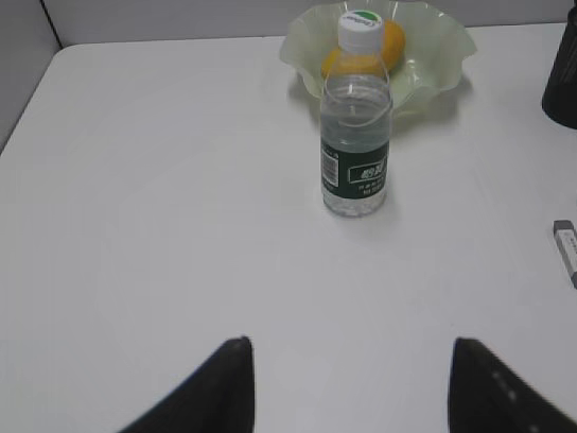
How far away along the pointing direction is the bottle from the gripper fingertips, in centimetres? 30.7cm
How far away along the pointing direction is the grey-and-white eraser seen at (567,241) from the gripper fingertips, in centimetres? 31.4cm
To aim at the bottle, must I shift up or down in what my camera sees? Up
Figure out whether the grey-and-white eraser seen at (567,241) lies left or right of the hand. Right
